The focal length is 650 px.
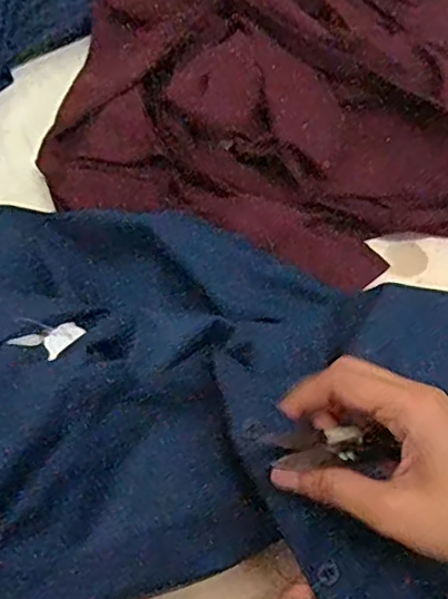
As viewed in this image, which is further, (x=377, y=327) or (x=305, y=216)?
(x=305, y=216)

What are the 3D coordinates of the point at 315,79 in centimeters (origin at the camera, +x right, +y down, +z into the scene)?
(7.8, -18.2, 56.6)

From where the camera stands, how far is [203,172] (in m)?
0.56

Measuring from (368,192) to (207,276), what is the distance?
6.51 inches

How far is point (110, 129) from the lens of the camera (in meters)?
0.59

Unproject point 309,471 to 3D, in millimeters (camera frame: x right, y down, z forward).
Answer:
(41, 83, 302)

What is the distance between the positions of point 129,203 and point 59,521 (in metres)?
0.28

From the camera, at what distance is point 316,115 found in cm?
56.0

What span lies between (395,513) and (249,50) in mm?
433

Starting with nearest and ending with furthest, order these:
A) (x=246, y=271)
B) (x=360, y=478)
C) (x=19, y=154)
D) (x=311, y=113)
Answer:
(x=360, y=478), (x=246, y=271), (x=311, y=113), (x=19, y=154)

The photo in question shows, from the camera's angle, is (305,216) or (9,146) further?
(9,146)

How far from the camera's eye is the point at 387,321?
1.565 ft

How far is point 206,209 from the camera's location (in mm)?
548

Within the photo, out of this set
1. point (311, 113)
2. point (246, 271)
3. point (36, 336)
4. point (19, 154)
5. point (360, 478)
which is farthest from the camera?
point (19, 154)

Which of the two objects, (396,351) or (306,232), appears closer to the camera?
(396,351)

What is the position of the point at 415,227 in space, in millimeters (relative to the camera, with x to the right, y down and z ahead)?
(164, -60, 555)

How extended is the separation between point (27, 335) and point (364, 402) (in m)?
0.25

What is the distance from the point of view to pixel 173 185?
21.80 inches

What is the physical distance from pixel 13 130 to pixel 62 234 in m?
0.18

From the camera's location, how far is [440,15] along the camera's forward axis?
25.82 inches

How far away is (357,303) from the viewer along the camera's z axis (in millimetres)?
491

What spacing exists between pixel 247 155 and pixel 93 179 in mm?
133

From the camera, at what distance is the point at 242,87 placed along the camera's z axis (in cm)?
57.2
